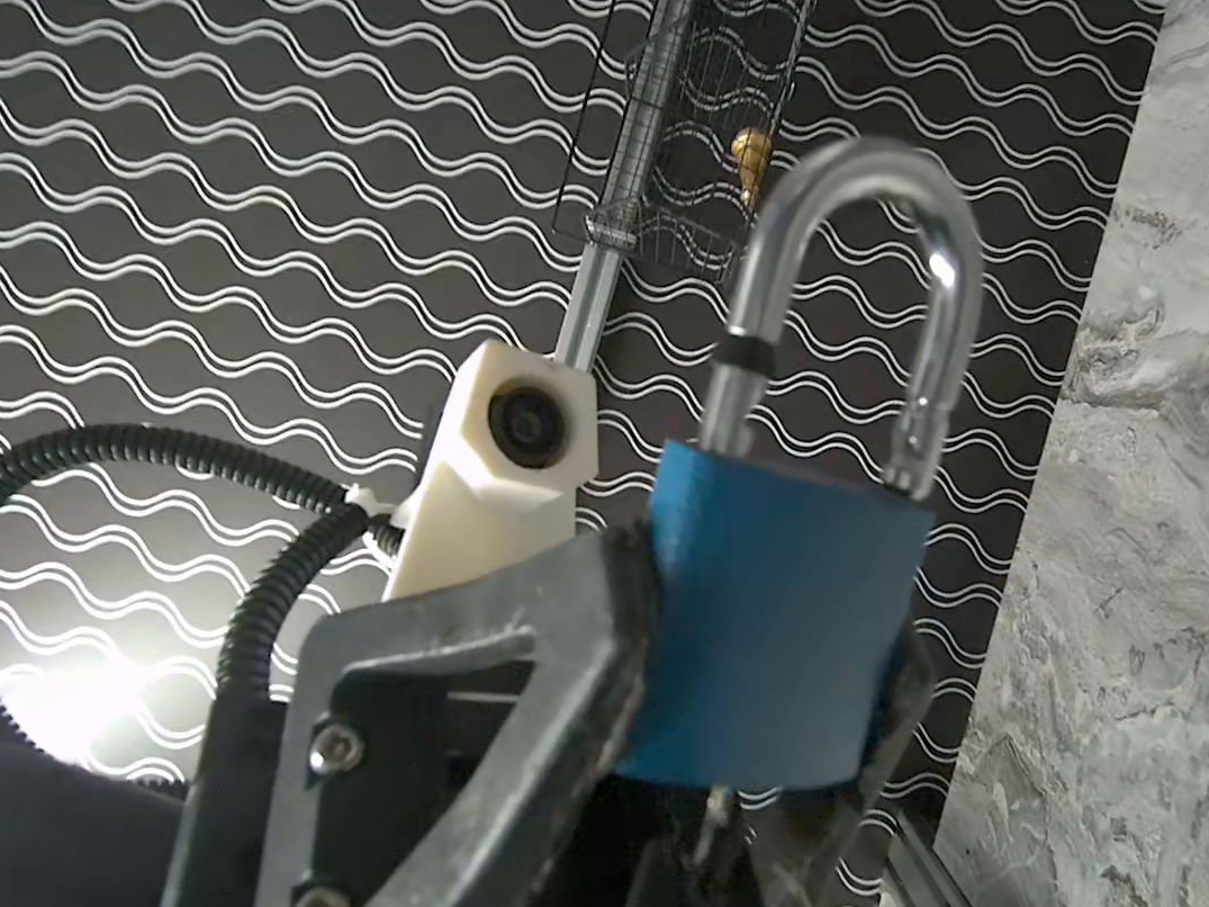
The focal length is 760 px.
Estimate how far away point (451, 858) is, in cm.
8.5
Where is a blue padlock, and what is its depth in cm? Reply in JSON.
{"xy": [786, 556], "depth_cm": 8.5}
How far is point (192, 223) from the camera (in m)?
0.620
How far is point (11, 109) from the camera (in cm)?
61.2
